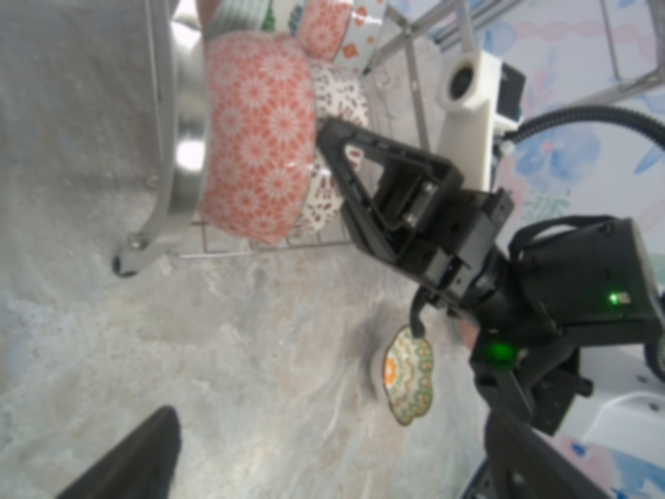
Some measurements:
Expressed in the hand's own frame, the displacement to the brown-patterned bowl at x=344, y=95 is 7 mm right, 75 mm up and 135 mm forward.
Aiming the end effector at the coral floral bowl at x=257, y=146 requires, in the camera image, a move up.
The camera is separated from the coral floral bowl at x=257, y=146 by 147 mm.
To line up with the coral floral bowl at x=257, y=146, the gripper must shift left.
